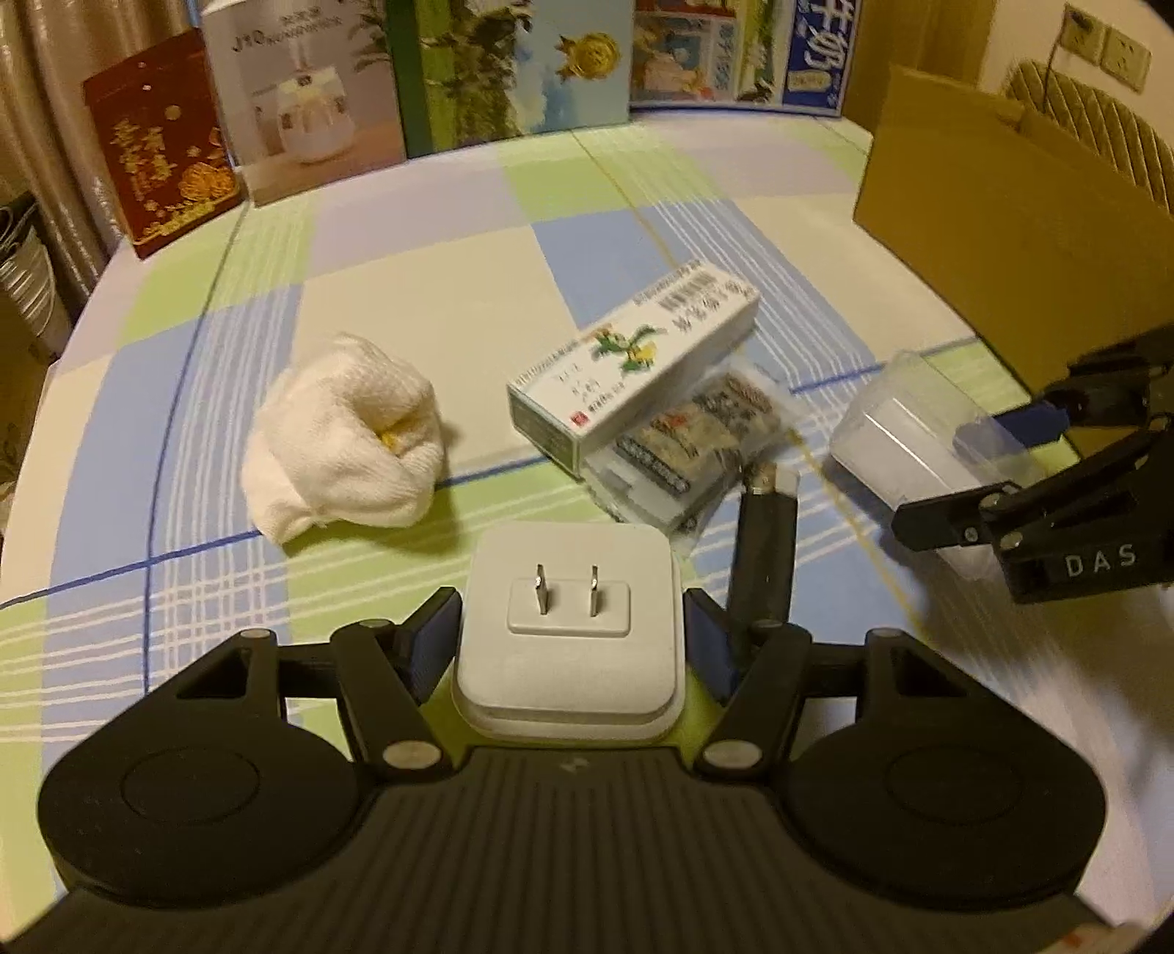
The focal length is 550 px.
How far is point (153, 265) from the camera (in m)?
0.321
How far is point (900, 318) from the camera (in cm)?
27.5
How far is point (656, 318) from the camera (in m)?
0.226
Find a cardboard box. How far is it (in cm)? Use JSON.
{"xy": [1012, 220], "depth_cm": 21.0}
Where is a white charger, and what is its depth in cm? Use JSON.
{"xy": [560, 654], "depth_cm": 12.7}
